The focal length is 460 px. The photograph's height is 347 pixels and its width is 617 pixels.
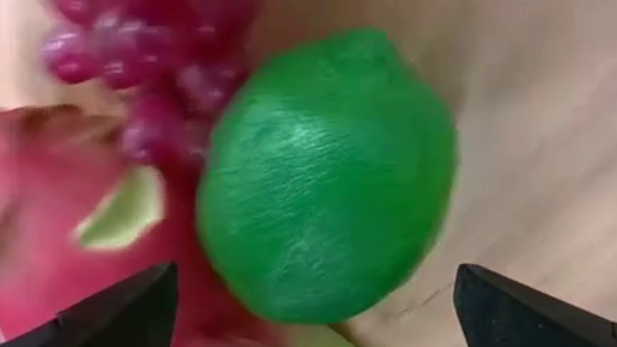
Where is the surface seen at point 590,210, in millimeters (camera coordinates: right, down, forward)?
(90, 12, 148)

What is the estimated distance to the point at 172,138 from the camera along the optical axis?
0.127 m

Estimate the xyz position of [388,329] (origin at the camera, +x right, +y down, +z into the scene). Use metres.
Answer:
(0.036, 0.071, 0.204)

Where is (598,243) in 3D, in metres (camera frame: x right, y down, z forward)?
(0.096, 0.024, 0.154)

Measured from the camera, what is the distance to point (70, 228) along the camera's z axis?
12.6 cm

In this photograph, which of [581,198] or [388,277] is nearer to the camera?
[388,277]

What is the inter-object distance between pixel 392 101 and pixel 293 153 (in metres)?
0.025

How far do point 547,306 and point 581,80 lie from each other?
0.245 ft

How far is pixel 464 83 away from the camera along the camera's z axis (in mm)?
135

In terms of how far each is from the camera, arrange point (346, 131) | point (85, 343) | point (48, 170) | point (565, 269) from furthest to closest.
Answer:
1. point (565, 269)
2. point (48, 170)
3. point (346, 131)
4. point (85, 343)

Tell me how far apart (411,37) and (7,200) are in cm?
12.4

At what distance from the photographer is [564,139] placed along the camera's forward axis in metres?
0.138

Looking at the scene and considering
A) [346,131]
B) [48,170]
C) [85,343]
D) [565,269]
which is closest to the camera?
[85,343]

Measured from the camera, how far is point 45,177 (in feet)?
0.419

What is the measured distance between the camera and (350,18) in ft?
0.436

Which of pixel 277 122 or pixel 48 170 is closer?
pixel 277 122

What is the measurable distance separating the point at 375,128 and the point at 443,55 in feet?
0.144

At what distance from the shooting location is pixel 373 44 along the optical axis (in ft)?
0.361

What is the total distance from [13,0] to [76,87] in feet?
0.111

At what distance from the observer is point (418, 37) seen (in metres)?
0.131

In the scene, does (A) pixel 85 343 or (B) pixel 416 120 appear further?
(B) pixel 416 120

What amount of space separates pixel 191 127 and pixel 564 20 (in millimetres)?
102

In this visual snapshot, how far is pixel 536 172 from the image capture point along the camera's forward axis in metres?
0.146
